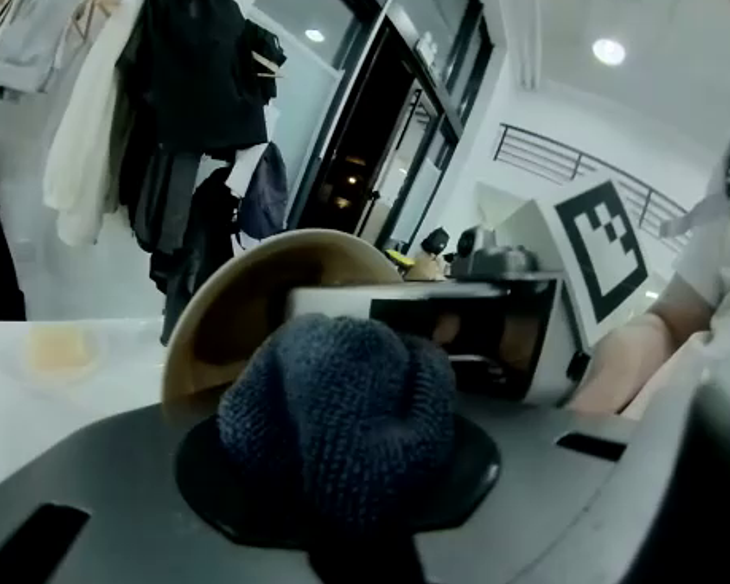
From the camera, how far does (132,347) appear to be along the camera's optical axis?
0.272 meters

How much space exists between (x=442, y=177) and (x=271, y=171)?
3.332 meters

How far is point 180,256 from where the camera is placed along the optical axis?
0.269 m

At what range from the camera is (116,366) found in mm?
234

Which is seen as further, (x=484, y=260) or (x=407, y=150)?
(x=407, y=150)

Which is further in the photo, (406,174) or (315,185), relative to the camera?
(406,174)

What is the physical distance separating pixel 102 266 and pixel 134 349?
0.846 m

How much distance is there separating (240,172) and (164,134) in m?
0.298

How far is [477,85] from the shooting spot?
2838 mm

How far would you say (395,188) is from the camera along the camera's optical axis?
8.653 ft

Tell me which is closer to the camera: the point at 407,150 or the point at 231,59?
the point at 231,59

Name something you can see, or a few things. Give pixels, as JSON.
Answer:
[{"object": "bunched dark knitted cloth", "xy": [337, 400]}]

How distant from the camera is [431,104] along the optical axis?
7.435ft

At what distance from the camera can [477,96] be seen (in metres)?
2.914

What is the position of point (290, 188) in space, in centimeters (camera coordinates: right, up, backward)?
(-53.2, 74.6, -157.0)

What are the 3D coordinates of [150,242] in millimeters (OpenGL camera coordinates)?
(-630, 126, -531)

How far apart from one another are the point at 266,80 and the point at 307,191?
1.104m

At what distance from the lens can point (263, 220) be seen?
78.7cm
